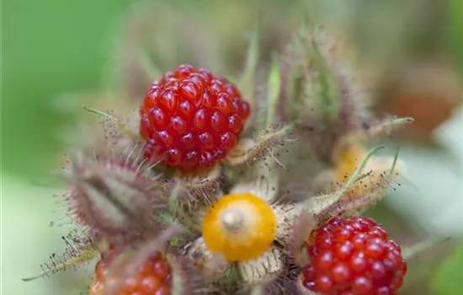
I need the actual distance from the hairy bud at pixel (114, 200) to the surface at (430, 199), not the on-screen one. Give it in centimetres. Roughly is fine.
7 centimeters.
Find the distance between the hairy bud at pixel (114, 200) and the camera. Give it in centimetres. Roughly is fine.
12 centimeters.
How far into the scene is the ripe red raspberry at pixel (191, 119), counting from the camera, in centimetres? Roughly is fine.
12 centimeters.
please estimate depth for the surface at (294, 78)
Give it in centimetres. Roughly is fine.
14 centimeters.
